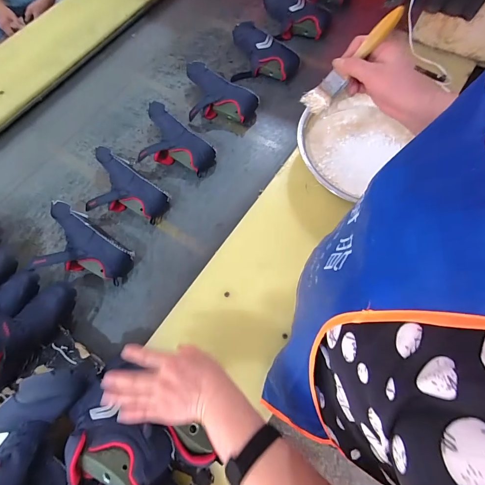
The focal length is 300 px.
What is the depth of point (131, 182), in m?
0.72
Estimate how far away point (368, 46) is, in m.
0.41
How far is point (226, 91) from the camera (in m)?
0.83
